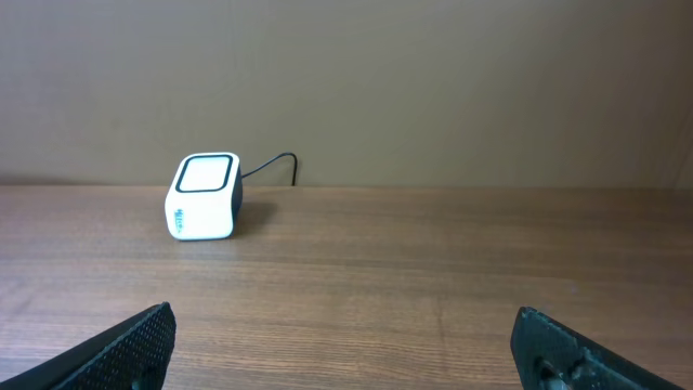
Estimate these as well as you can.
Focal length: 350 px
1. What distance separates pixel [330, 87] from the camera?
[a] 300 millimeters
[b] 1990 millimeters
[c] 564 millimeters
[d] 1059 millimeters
[c]
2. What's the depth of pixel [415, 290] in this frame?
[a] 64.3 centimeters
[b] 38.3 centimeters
[b]
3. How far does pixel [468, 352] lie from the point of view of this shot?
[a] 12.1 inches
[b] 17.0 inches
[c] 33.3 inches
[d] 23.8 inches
[a]
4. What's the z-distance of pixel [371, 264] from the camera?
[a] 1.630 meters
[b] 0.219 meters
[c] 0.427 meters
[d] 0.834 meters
[c]
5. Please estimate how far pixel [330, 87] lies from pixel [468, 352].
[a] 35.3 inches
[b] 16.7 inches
[b]
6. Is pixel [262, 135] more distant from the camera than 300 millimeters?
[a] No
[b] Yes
[b]
